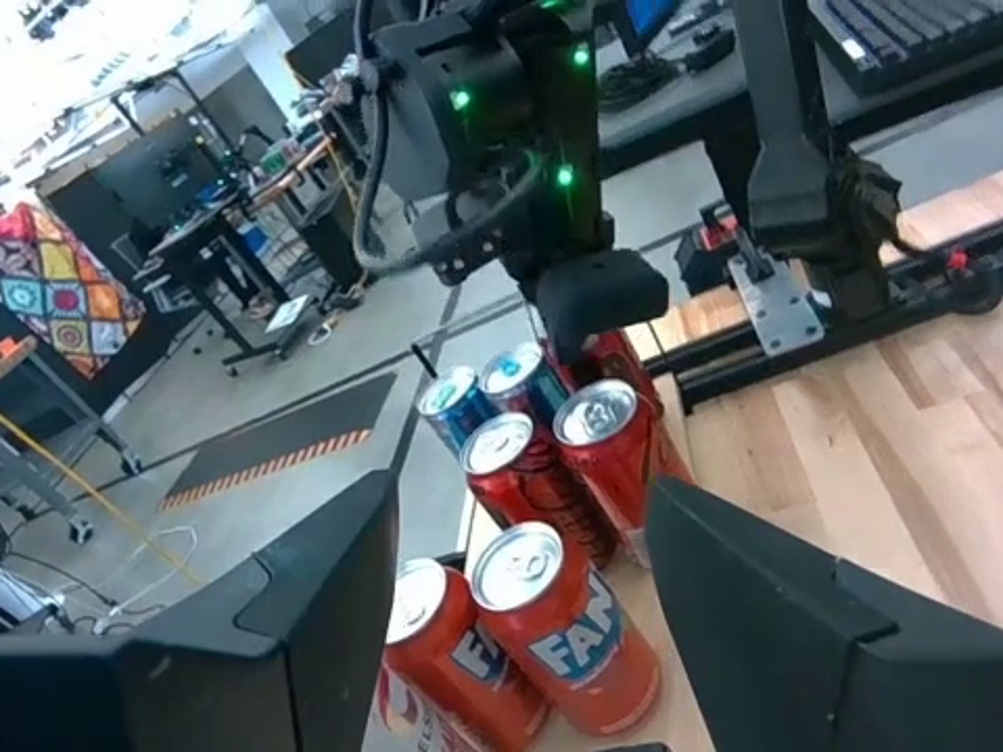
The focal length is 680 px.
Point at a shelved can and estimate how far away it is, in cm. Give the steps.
Pixel: (452, 406)
Opposite edges: (433, 429), (479, 391)
Size in pixels = sqrt((479 - 433)^2 + (429 - 391)^2) = 60 px
Actual size ≈ 4.5 cm
Distance from the camera = focal length * actual size / size in pixels = 680 * 4.5 / 60 = 51.0 cm
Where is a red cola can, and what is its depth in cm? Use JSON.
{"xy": [527, 489], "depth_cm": 42.9}
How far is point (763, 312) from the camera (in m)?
0.639
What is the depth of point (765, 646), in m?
0.071
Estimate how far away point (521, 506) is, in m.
0.433
